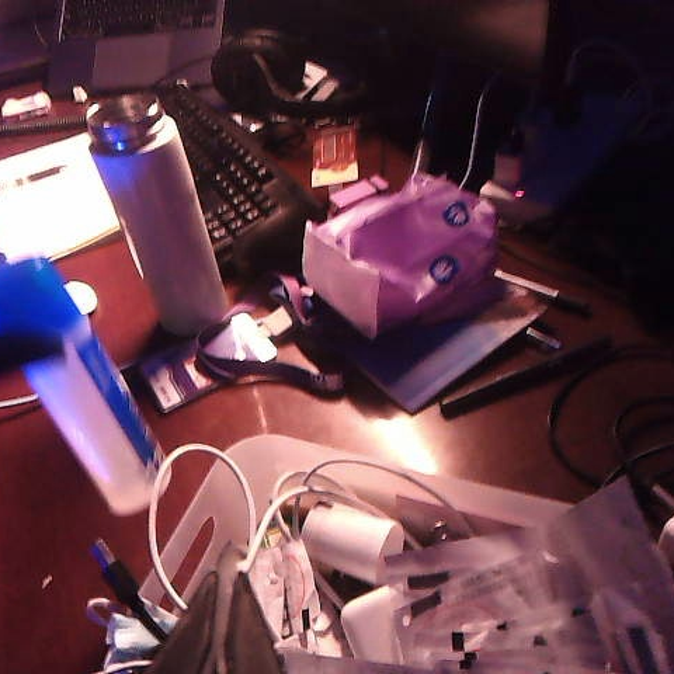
**sideways move needed to align with the pinkish-white pack near [405, 268]?
(A) right 91 mm
(B) left 91 mm**
A

**Do we move right or left to line up with the glue near [89, 407]?
(A) left
(B) right**
A

**The glue near [89, 407] — how far ahead of the fingertips along the approach axis?
(A) 112 mm
(B) 321 mm
(C) 543 mm
(D) 190 mm**
D

